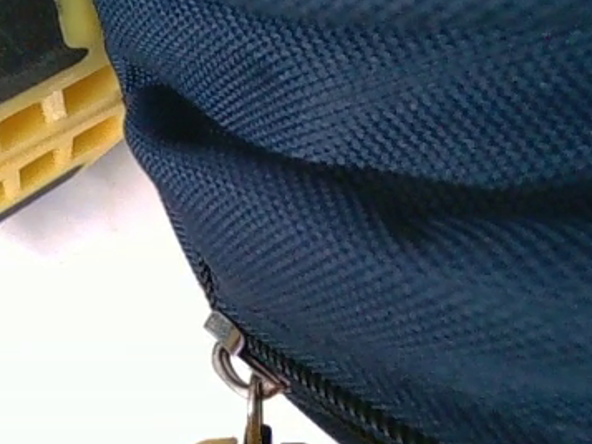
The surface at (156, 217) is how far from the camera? 14.3 cm
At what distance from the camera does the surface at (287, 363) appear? 7.8 cm
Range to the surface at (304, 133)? 6.2 cm
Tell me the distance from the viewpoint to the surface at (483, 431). 6.3 cm
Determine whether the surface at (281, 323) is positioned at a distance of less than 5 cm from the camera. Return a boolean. false
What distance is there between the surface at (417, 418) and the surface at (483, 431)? 0.8 cm
